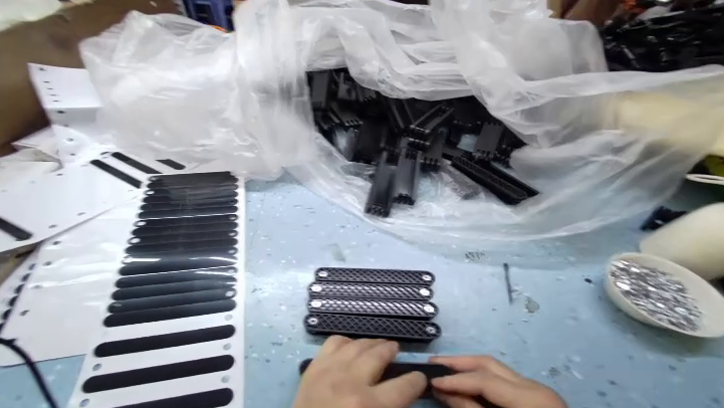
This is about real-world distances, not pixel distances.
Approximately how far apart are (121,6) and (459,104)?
0.865 meters

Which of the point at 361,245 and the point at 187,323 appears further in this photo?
the point at 361,245

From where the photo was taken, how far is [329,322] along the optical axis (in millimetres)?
337

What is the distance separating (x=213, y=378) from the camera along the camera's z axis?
0.323 metres

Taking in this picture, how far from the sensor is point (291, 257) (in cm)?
41.9

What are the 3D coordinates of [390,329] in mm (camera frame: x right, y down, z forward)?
(27, 161, 337)

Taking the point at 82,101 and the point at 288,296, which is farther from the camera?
the point at 82,101

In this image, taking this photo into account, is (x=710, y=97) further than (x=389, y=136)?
No

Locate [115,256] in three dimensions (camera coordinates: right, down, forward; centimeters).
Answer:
(-30.5, 8.5, 38.6)

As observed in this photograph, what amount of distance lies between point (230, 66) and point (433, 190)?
385 millimetres

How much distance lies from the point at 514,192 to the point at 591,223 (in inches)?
4.77

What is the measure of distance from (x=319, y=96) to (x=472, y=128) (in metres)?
0.311

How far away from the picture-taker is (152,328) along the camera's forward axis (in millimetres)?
344

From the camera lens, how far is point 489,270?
43.3 cm

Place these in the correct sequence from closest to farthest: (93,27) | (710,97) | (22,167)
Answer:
1. (710,97)
2. (22,167)
3. (93,27)

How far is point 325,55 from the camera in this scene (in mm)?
631

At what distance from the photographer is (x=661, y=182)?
0.384m

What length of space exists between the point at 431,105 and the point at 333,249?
0.426 meters

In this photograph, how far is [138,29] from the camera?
50.1 cm

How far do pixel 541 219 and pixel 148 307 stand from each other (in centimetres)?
49.8

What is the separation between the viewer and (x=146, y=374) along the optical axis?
31.9 cm

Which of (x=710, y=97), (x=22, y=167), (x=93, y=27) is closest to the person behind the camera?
(x=710, y=97)

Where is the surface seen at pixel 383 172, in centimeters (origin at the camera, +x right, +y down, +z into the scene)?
(3.2, -6.5, 47.4)
